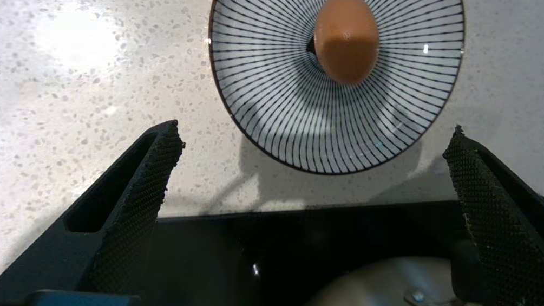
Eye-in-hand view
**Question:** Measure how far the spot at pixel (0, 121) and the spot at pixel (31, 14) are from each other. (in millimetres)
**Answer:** Around 71mm.

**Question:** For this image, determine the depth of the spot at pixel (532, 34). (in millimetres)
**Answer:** Around 264mm.

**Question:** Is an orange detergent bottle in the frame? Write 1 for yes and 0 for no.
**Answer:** 0

